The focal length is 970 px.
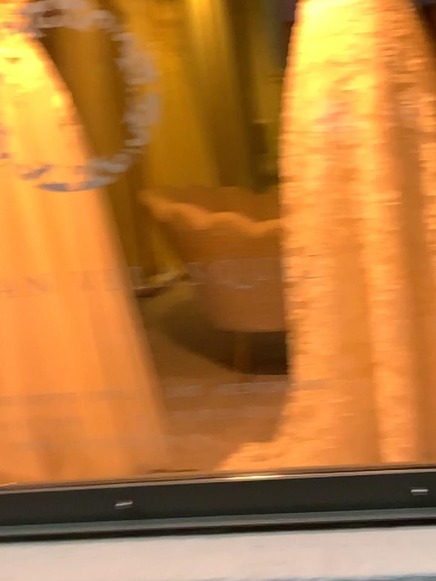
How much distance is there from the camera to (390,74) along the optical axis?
2.24m

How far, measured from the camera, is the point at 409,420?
239 cm

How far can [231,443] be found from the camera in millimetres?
2672

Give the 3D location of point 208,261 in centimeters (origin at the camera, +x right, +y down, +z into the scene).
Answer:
(-3, -11, 355)

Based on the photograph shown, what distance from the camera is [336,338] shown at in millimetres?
2425

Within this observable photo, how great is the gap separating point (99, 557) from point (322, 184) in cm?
106

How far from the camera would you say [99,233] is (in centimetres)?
265

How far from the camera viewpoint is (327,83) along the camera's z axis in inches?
91.6

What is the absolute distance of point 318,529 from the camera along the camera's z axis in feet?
5.65

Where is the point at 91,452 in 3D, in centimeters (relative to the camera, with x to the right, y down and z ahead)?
(-31, 39, 241)

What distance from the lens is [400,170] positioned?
2282 mm

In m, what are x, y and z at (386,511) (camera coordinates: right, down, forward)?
(0.29, 0.38, 1.73)

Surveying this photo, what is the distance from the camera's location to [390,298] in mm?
2350
